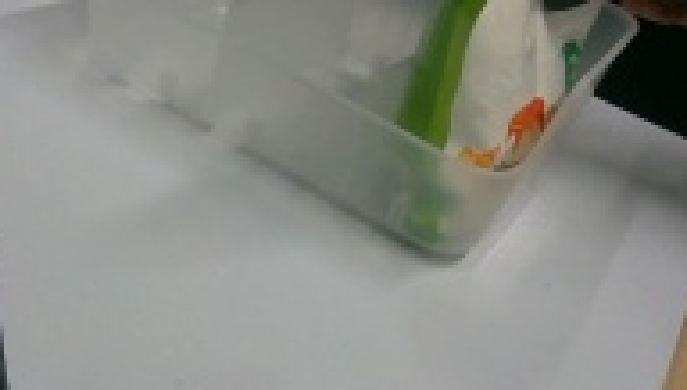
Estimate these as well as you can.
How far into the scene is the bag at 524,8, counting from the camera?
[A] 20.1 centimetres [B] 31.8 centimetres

[B] 31.8 centimetres

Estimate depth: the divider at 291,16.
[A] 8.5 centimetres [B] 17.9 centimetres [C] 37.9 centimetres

[C] 37.9 centimetres

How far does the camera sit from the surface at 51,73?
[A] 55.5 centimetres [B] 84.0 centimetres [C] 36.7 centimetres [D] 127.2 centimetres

[C] 36.7 centimetres

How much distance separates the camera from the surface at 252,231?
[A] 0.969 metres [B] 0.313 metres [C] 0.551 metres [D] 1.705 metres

[B] 0.313 metres

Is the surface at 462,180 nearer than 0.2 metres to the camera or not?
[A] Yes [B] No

[B] No

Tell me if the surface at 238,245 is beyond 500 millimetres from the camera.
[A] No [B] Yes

[A] No

